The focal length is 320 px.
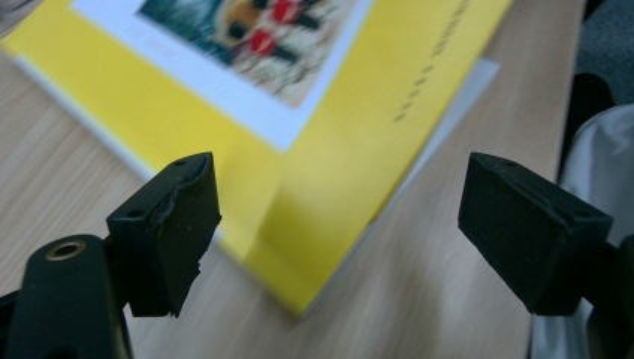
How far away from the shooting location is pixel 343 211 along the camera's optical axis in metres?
0.11

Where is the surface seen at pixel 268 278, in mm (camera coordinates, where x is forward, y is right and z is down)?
(117, -17, 36)

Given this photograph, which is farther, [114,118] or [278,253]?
[114,118]

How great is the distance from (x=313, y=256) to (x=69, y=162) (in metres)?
0.13

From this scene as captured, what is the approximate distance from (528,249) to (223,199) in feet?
0.32

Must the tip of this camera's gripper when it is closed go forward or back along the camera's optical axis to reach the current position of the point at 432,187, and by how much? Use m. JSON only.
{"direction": "forward", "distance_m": 0.024}

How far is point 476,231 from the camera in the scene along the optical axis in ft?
0.30

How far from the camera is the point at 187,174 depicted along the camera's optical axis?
0.282 ft

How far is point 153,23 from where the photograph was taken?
0.15m

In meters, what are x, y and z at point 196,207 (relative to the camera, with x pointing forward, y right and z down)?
(0.085, -0.031, 0.007)

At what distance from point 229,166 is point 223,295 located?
0.05m

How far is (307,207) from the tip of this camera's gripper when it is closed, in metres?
0.01

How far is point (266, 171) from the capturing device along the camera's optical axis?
4.83 inches

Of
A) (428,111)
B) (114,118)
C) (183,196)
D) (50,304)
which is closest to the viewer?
(50,304)

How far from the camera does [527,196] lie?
7.4 centimetres

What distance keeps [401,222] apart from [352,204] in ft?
0.10

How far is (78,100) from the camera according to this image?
0.15 meters

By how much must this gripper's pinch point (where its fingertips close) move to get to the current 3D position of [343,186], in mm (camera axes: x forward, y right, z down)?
(1, -1, -4)

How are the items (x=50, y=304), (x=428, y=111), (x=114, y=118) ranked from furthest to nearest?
1. (x=114, y=118)
2. (x=428, y=111)
3. (x=50, y=304)

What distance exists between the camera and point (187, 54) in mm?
145

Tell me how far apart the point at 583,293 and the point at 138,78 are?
0.17 meters

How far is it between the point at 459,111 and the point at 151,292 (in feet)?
0.48

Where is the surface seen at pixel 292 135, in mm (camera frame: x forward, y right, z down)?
(123, -9, -17)

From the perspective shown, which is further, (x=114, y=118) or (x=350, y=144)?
(x=114, y=118)

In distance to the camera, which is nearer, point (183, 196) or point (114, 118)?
point (183, 196)

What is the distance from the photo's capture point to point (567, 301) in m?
0.07

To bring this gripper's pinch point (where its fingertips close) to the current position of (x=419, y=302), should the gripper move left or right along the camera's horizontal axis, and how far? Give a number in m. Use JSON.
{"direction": "right", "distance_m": 0.026}
